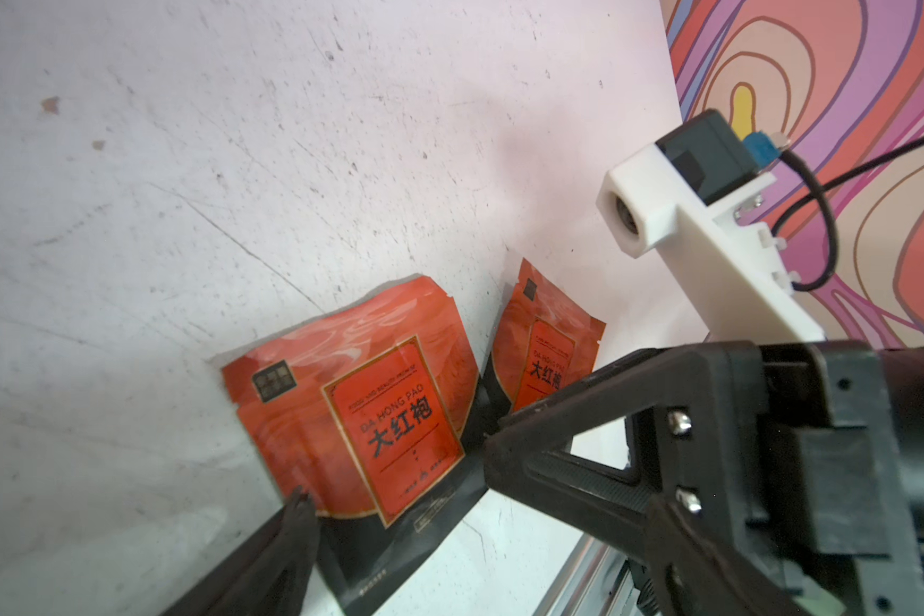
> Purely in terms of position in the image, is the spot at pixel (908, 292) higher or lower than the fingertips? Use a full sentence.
The spot at pixel (908, 292) is higher in the image.
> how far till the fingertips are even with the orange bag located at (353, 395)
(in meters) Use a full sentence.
The approach-axis offset between the TCP and the orange bag located at (353, 395) is 0.030m.
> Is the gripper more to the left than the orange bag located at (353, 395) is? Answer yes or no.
No
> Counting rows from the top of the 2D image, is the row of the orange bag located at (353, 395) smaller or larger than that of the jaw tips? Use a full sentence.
The row number is smaller for the orange bag located at (353, 395).
